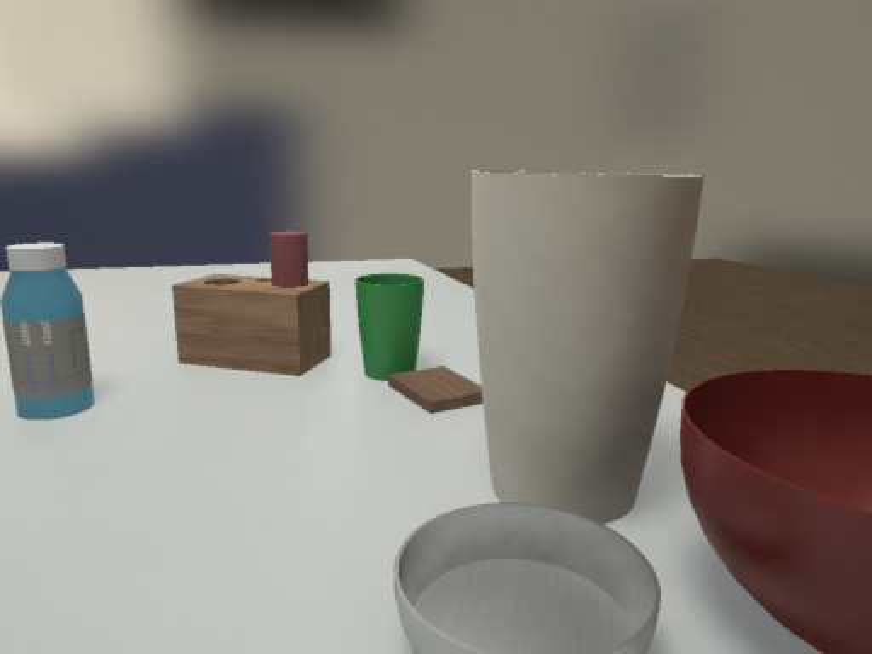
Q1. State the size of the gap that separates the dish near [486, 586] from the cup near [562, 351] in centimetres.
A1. 3.1

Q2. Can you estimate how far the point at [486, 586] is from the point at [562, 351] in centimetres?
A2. 9.3

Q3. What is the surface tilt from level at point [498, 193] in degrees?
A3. 88

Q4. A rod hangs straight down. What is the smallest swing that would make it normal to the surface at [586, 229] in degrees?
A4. 88

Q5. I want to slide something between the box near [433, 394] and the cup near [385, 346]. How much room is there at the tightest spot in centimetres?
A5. 0.7

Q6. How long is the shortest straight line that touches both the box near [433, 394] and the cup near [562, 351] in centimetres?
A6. 8.0

